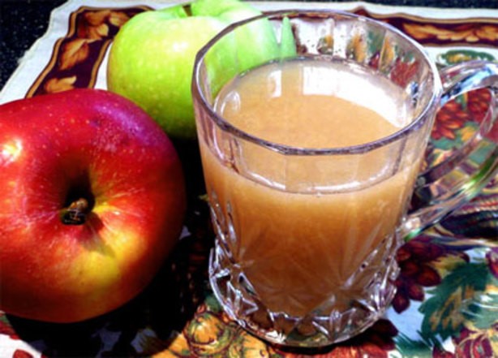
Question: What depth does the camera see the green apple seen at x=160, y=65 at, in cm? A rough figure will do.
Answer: 42

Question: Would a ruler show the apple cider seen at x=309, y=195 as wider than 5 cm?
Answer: yes

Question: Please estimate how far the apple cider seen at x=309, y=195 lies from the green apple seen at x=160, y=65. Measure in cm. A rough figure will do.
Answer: 11

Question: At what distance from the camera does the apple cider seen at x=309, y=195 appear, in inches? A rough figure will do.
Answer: 13

